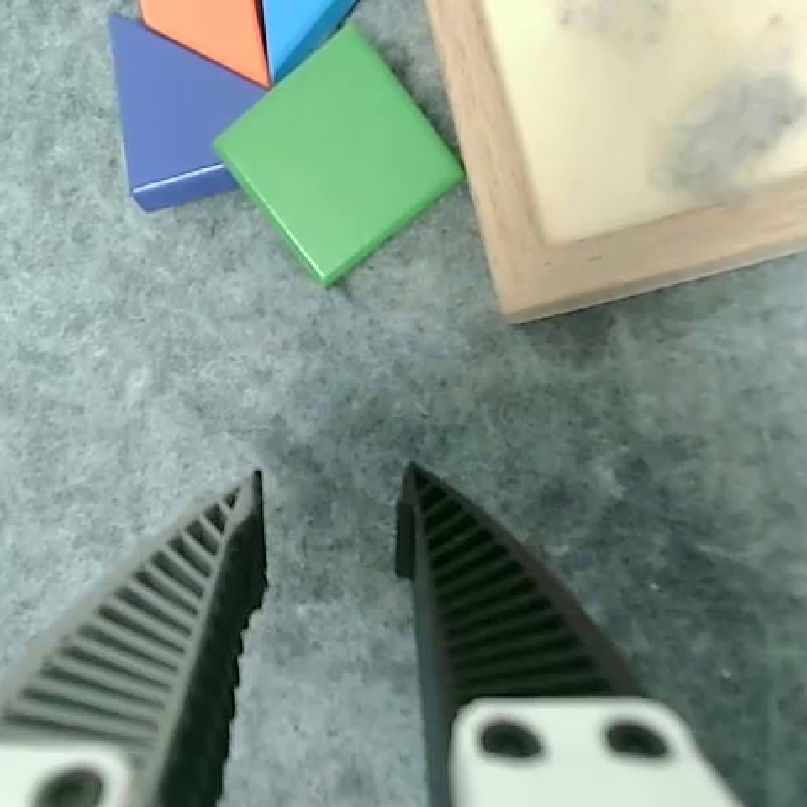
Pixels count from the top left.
<question>To set a block down between the blue triangle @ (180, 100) and the green square in the image, which side of the blue triangle should it go on, left or right?</question>
<answer>right</answer>
<question>A mislabeled point sits on the blue triangle although it was supposed to mark the green square. Is the mistake an offset to the left or right?</question>
<answer>left</answer>
